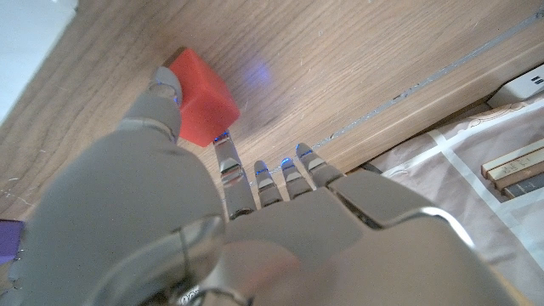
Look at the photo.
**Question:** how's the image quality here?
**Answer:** Bright, slightly soft and hazy

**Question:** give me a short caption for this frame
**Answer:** Robot hand gripping a block over a wood surface

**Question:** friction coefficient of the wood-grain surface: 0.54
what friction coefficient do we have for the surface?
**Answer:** The wood-grain surface has a friction coefficient of 0.54.

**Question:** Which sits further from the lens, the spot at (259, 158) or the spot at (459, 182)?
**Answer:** The spot at (459, 182).

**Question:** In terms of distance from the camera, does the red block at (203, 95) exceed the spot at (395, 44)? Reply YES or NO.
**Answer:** NO.

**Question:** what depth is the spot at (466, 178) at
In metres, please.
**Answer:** Approximately 0.412 m.

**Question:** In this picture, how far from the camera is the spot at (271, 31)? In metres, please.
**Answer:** Approximately 0.150 m.

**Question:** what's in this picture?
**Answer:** A grey robotic hand with metallic fingers holds a red block over a wood-grain surface, with a pale checked cloth off to the right.

